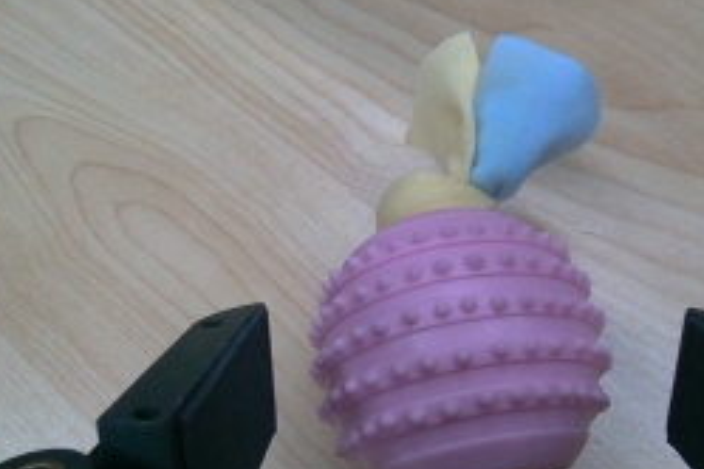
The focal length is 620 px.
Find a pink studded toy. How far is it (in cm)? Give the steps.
Pixel: (462, 360)
Opposite edges: (314, 372), (601, 343)
Apparent span = sqrt((601 - 314)^2 + (372 - 343)^2) = 288 px
True span ≈ 4.2 cm
Distance = focal length * true span / apparent span = 620 * 4.2 / 288 = 9.0 cm
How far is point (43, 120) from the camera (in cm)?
19.0
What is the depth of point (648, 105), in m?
0.179
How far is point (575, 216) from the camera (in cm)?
16.5
